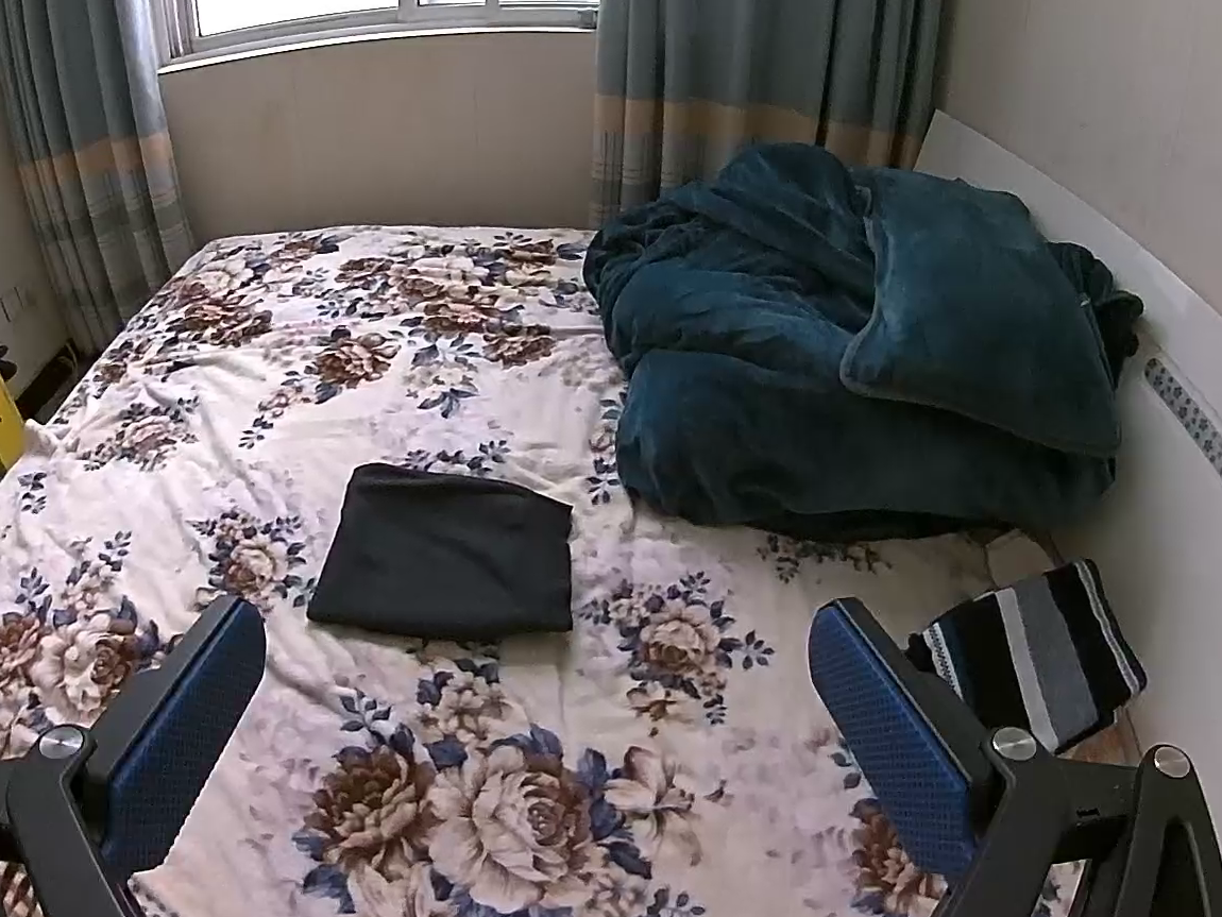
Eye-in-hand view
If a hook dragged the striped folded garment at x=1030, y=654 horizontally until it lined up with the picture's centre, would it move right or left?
left
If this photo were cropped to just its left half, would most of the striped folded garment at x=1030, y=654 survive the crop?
no
